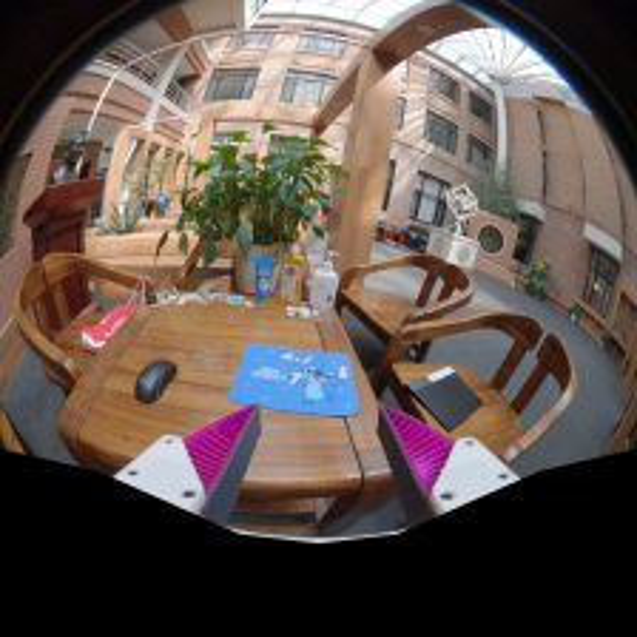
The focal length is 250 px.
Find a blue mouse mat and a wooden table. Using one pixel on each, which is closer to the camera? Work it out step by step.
Blue mouse mat: at (297, 376), depth ~ 53.0 cm
Wooden table: at (172, 413), depth ~ 36.6 cm
Compare the depths: 36.6 < 53.0
Answer: wooden table
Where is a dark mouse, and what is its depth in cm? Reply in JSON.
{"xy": [154, 379], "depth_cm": 38.9}
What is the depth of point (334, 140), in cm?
563.8
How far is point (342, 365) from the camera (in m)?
0.59
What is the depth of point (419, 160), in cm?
630.7
